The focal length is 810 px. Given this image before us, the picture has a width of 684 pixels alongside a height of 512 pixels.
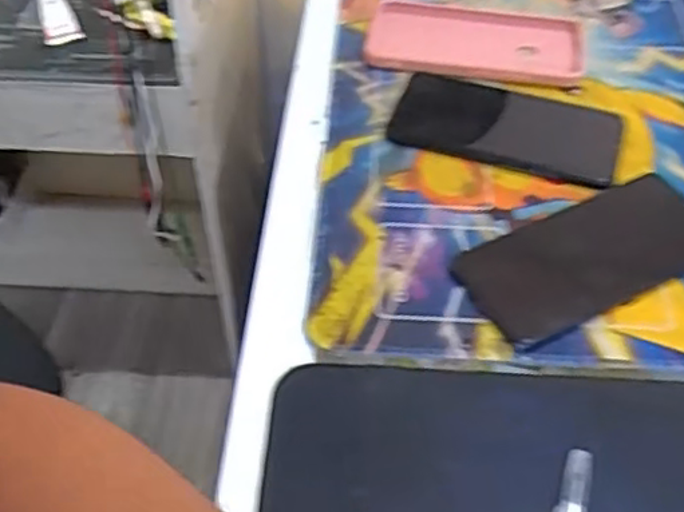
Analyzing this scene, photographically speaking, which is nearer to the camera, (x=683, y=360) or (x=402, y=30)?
(x=683, y=360)

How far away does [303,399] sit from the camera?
418 millimetres

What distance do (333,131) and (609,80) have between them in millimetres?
212

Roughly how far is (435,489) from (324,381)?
8.1cm

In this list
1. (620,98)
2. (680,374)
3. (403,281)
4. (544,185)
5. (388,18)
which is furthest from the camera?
(388,18)

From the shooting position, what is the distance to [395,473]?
395 mm

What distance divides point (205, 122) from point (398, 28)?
475 millimetres

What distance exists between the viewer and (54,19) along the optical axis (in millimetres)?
1082

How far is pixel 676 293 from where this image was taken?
0.467m

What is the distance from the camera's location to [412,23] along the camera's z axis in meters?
0.635

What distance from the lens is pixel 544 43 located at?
62.3 cm

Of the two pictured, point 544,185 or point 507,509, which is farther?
point 544,185

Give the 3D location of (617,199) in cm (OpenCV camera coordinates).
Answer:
(17.4, -3.5, 50.9)

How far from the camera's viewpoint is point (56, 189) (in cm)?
170.6

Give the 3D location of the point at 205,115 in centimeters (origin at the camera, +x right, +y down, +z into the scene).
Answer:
(-17.4, -17.9, 103.8)

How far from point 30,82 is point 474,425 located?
0.819m

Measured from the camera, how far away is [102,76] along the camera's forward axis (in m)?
1.027

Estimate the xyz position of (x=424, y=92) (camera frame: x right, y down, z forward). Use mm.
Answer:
(60, -117, 582)

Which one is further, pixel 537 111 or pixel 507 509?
pixel 537 111

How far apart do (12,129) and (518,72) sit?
2.405 feet

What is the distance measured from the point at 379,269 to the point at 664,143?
0.229 metres

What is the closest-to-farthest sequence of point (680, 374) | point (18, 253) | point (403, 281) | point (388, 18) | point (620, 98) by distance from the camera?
point (680, 374), point (403, 281), point (620, 98), point (388, 18), point (18, 253)

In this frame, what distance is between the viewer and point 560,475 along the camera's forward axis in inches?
15.37
